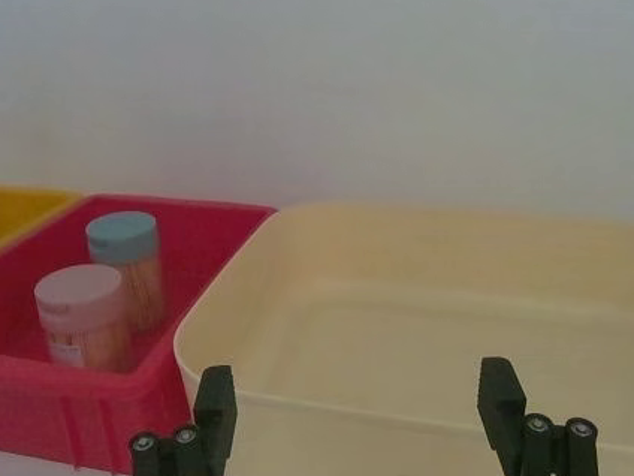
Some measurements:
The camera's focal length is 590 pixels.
[request] Measure the surface at 223,389 to the surface at 619,156, straight line.
[reply] Looks like 44.2 cm.
[request] How far is the surface at 223,389 from me, looking through this camera?
[reply] It's 15.5 cm away.
[request] Please compute the straight-line distance between the surface at 600,277 and the surface at 112,327.
[reply] ~36.6 cm
[request] Find the distance between the surface at 600,277 and the camera.
[reply] Approximately 46.5 cm.
[request] Give the 3D distance separating the surface at 229,214 and the surface at 147,80.
[reply] approx 15.6 cm
